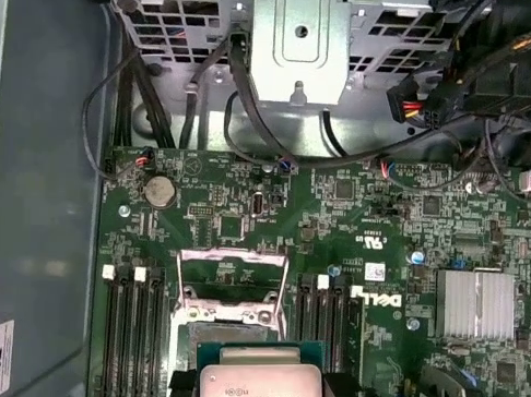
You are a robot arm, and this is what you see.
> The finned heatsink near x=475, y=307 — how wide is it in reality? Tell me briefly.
Around 1.8 inches across.
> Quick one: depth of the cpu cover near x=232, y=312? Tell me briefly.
Somewhere near 11.0 inches.
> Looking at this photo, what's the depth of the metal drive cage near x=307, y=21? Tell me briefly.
Maybe 8.4 inches.
